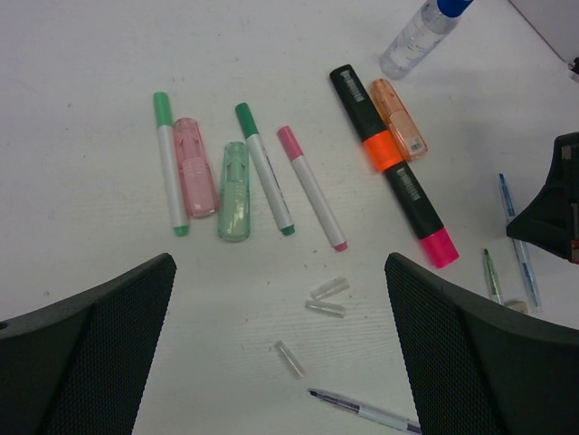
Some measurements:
The blue-capped bottle located at 437,17 gets reached by a sideways scan starting at the image centre if the scan goes which way, right or left?
=> Right
Should a centred tool travel towards or away from the right side of the frame to grab the blue-capped bottle located at 437,17?
=> Towards
